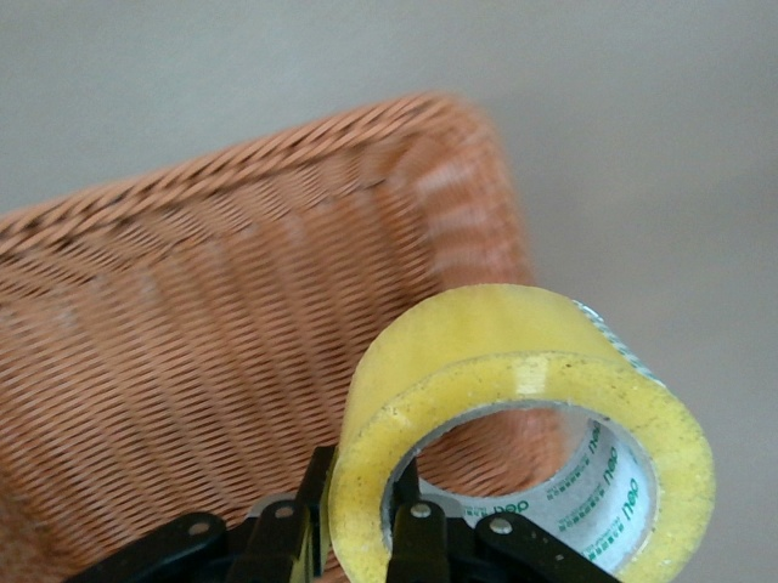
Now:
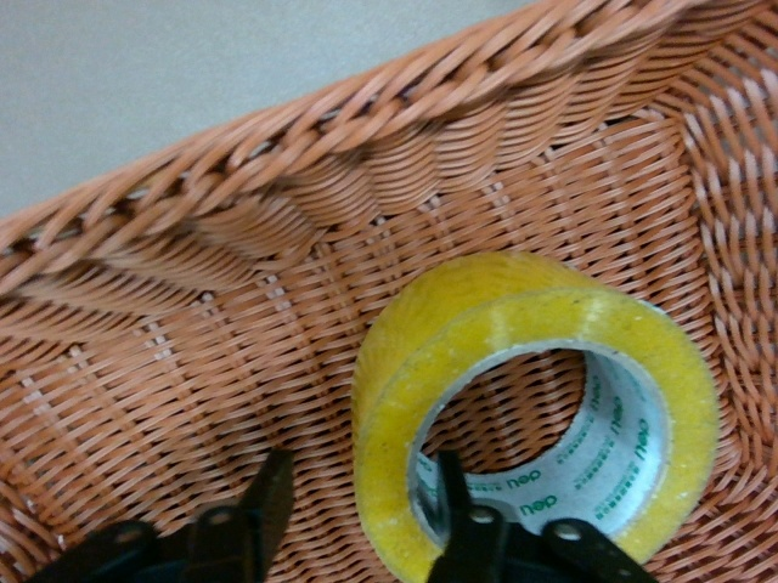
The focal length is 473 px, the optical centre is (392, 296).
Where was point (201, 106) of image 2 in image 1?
[103, 157]
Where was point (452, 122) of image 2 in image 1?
[235, 188]
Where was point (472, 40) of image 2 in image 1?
[233, 152]
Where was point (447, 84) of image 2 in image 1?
[222, 172]
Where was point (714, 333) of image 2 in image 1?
hidden
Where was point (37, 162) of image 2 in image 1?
out of view
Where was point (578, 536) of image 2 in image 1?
on the gripper
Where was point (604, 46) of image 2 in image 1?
[314, 156]
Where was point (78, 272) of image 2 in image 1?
[12, 257]
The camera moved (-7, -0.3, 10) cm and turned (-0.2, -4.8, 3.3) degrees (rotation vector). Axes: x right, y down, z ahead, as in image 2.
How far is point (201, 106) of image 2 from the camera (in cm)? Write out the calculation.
In image 1: (103, 157)
Lens distortion: small
With the camera's turn undone = (103, 157) rotated by (0.2, 4.8, -3.3) degrees = (148, 177)
Parallax in y = 177 - 106 = 71 px
Pixels from centre = 177 - 296 = -119 px
Depth = (focal length × move down - pixels from centre × move ahead) / parallax = (473 × (-0.3) - (-119) × 10) / 71 = (-141.9 - (-1190)) / 71 = 1048.1 / 71 = 14.8 cm
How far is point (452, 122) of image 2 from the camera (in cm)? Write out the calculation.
In image 1: (235, 188)
Lens distortion: small
With the camera's turn undone = (235, 188) rotated by (0.2, 4.8, -3.3) degrees = (272, 197)
Parallax in x = 272 - 452 = -180 px
Pixels from centre = 272 - 392 = -120 px
Depth = (focal length × move right - pixels from centre × move ahead) / parallax = (473 × (-7) - (-120) × 10) / (-180) = (-3311 - (-1200)) / (-180) = -2111 / (-180) = 11.7 cm
